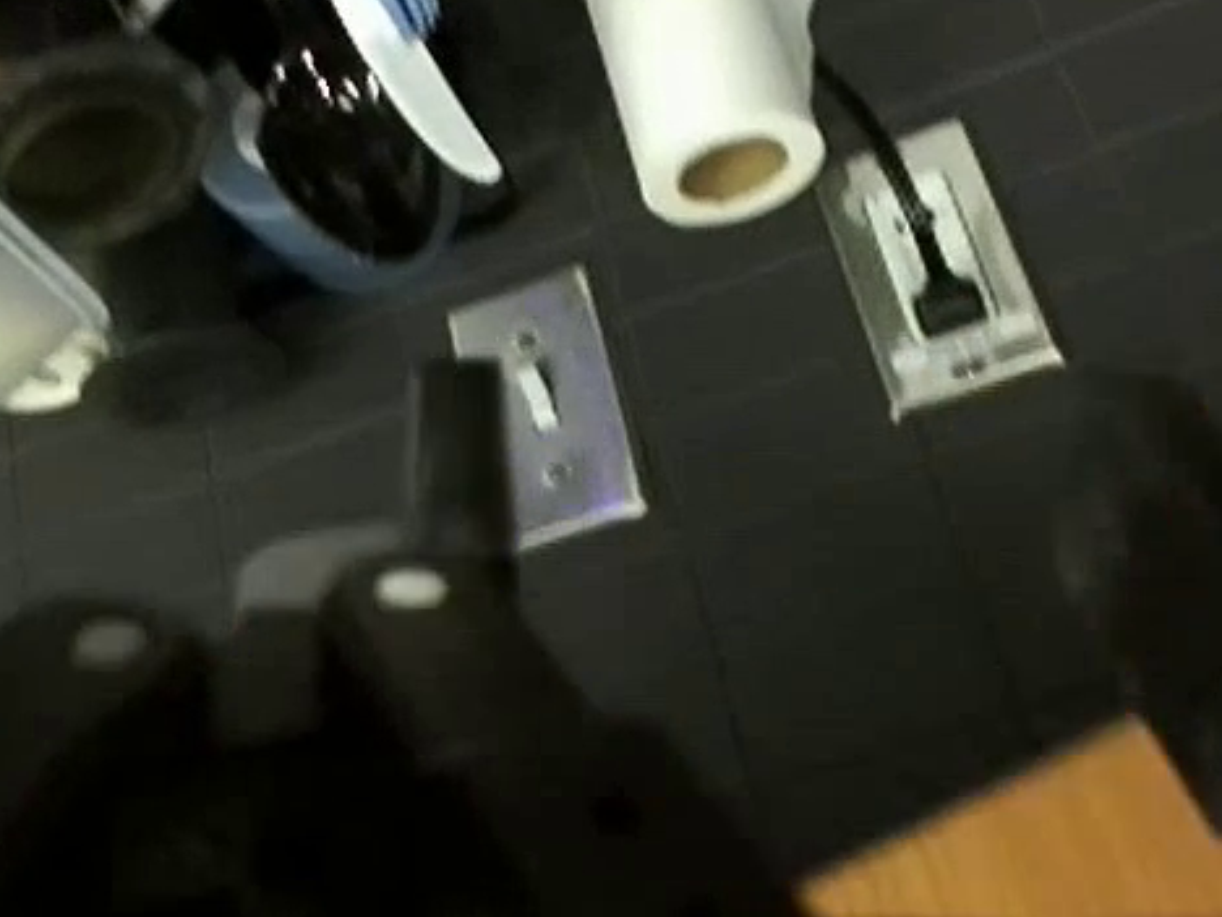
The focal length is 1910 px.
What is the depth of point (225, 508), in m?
0.840
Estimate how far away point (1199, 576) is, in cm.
14.2
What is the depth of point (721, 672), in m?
0.720
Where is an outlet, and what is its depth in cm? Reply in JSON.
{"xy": [949, 361], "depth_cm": 73.7}
